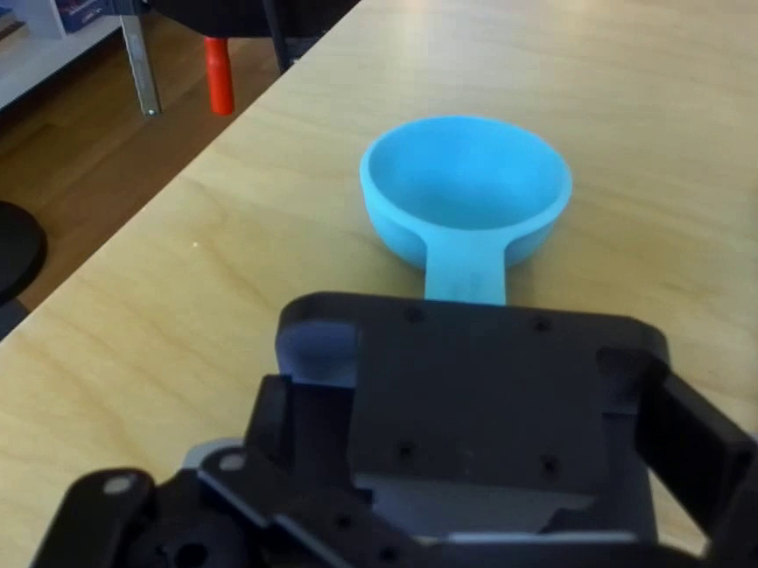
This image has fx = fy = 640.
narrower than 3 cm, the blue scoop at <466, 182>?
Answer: No.
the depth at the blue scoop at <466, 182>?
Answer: 24.2 cm.
